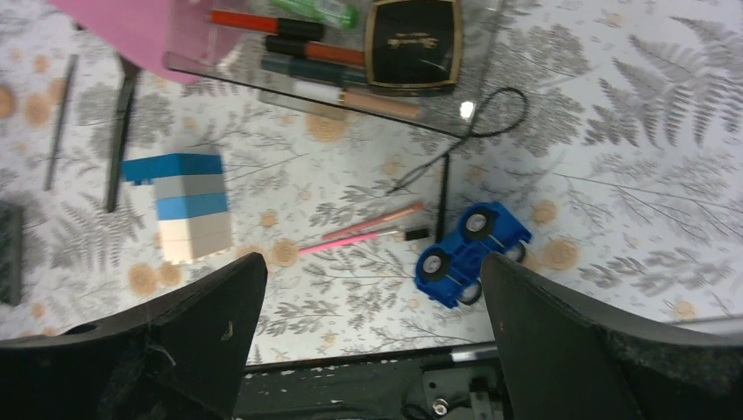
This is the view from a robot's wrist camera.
The blue toy car's position minus the fingertip position, in camera axes x right, y down, z forward, units of centimetres: what is it?

8.0, 1.4, 15.7

How would the fingertips need to move, in centimetres along the camera axes x right, y down, z forward, to reach the compact? Give x, y, z.

2.6, -13.5, 10.7

